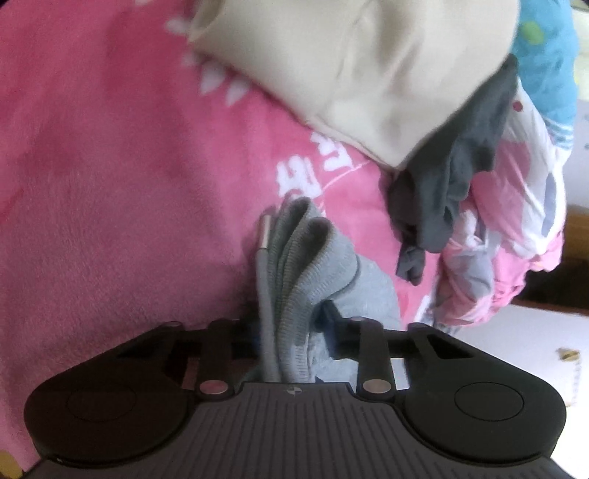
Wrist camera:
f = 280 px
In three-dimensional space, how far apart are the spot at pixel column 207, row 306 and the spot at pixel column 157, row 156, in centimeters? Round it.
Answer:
6
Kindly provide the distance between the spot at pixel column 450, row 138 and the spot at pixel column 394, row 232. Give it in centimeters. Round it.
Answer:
14
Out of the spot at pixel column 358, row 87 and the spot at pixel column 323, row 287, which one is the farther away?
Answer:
spot at pixel column 358, row 87
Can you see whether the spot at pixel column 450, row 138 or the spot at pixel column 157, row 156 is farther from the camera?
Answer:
spot at pixel column 450, row 138
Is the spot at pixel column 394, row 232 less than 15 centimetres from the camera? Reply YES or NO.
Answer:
NO
